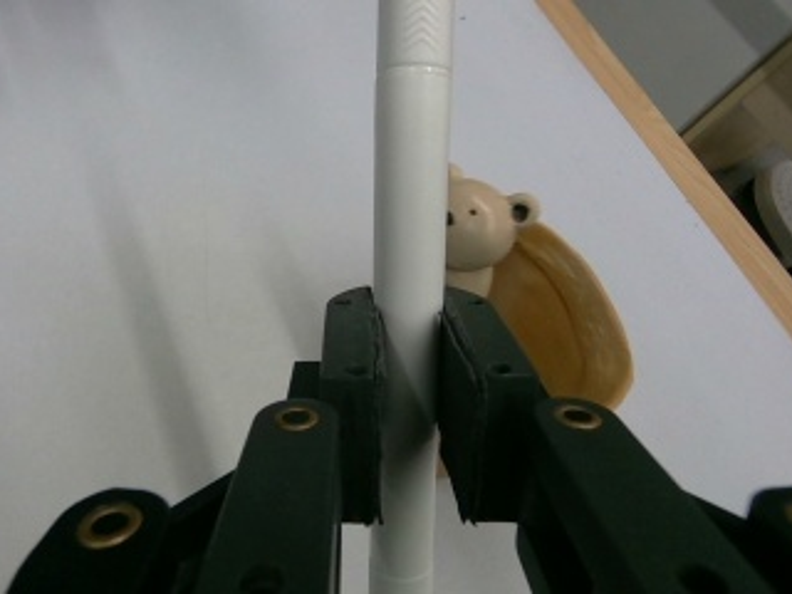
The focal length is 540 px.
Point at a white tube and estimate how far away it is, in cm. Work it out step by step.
Pixel: (414, 28)
Edge pixels: (377, 295), (442, 297)
Span in pixels = sqrt((442 - 377)^2 + (297 - 295)^2) = 65 px
Actual span: about 1.0 cm
Distance = focal length * actual span / span in pixels = 540 * 1.0 / 65 = 8.3 cm
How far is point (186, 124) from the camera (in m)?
0.255
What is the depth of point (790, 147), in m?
1.199
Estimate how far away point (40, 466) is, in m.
0.168
